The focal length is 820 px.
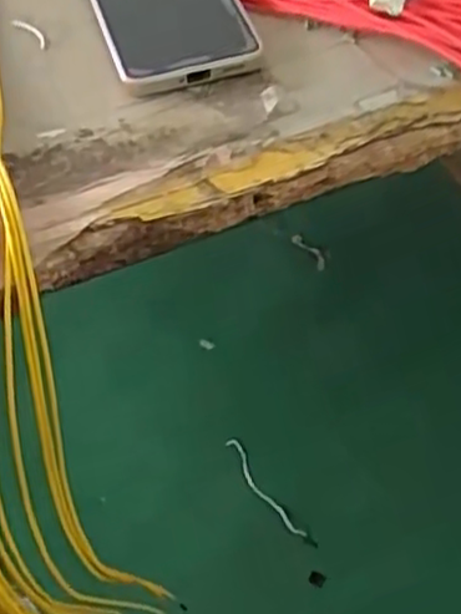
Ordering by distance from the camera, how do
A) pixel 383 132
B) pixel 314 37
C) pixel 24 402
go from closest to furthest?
1. pixel 24 402
2. pixel 383 132
3. pixel 314 37

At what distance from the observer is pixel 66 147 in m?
0.389

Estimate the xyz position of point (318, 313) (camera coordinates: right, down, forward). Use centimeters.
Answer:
(14.3, 1.0, 134.9)

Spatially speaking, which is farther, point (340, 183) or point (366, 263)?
point (366, 263)

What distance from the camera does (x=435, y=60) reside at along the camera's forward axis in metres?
0.427

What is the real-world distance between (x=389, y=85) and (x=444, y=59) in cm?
3.5

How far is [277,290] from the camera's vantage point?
135.1cm

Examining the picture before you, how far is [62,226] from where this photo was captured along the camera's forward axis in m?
0.350

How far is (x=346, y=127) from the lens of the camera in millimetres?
397

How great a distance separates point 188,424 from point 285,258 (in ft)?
1.042

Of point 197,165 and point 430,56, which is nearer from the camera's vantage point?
point 197,165

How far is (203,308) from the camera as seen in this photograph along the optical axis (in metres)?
1.364

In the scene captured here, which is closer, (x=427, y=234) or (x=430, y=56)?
(x=430, y=56)

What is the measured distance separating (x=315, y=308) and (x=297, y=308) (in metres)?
0.030

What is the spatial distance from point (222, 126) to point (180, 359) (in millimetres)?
997

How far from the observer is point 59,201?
14.32 inches

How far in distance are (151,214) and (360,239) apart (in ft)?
3.250

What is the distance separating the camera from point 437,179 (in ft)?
4.085

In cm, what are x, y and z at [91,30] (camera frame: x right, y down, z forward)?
(-7.7, -15.3, 45.4)

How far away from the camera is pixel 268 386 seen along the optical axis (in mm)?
1352

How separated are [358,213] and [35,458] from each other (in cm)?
99.5

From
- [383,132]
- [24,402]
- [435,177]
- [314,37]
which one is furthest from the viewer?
[435,177]

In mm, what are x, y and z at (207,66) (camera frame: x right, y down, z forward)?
(-12, -121, 415)
